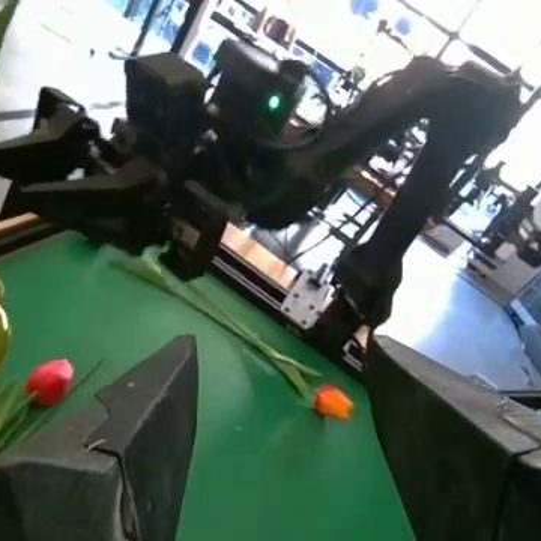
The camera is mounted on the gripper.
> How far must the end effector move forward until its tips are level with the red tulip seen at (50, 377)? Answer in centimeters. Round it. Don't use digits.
twenty-five centimetres
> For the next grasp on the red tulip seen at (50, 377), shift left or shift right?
left
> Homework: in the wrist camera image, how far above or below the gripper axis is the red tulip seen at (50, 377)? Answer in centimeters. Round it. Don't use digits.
down: sixteen centimetres
